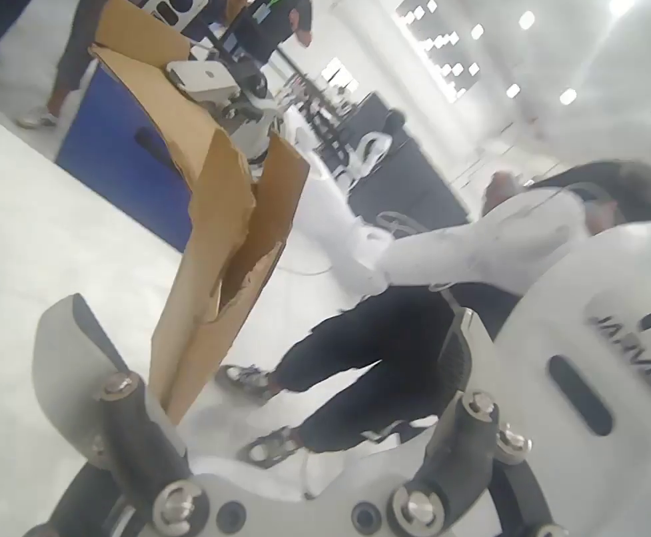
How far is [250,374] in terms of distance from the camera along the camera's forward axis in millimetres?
1407

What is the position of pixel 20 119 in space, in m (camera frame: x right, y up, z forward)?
(-1.465, 0.729, 1.410)

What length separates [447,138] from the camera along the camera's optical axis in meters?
6.474

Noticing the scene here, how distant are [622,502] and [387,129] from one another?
143.85 inches

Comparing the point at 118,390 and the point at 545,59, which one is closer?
the point at 118,390

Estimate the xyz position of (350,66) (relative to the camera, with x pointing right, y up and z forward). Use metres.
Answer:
(0.441, 3.658, 6.038)

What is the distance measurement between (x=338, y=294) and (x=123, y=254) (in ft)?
8.857

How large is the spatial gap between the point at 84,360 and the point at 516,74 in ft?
24.096

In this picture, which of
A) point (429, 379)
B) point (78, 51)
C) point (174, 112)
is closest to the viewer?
point (174, 112)

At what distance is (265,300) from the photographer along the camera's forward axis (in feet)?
6.957

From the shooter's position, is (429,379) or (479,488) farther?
(429,379)

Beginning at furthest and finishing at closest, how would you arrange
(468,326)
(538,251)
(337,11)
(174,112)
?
(337,11), (538,251), (174,112), (468,326)

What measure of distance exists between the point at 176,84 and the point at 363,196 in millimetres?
4118

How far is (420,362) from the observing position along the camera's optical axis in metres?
0.916

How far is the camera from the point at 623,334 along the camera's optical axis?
229 millimetres

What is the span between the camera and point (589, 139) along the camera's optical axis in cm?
527.9

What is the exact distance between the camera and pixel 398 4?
225.94 inches

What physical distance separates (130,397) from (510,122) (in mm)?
7656

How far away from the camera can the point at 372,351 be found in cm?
100.6

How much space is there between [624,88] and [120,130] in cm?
609.3

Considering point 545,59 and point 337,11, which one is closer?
point 545,59

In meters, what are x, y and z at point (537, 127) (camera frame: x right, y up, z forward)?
(3.855, 2.561, 6.101)

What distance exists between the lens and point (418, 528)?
0.052 metres
